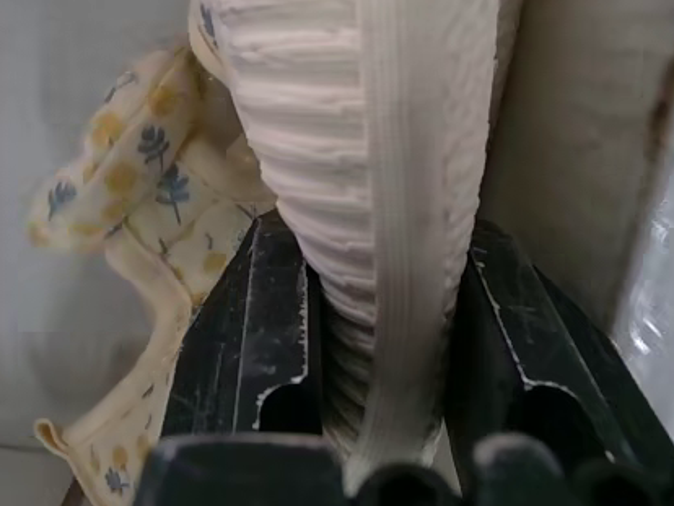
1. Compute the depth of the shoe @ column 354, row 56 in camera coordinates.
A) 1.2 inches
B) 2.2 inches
B
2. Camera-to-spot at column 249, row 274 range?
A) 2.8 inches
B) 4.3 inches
A
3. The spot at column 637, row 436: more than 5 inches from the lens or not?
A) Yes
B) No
B
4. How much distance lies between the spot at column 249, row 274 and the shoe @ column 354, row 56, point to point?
1.1 inches
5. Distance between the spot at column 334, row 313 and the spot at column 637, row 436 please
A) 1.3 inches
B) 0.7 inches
A
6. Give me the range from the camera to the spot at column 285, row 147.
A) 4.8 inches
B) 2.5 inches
B
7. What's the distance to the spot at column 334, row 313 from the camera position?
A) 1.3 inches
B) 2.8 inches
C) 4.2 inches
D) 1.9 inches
B
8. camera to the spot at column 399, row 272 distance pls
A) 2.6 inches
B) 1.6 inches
A
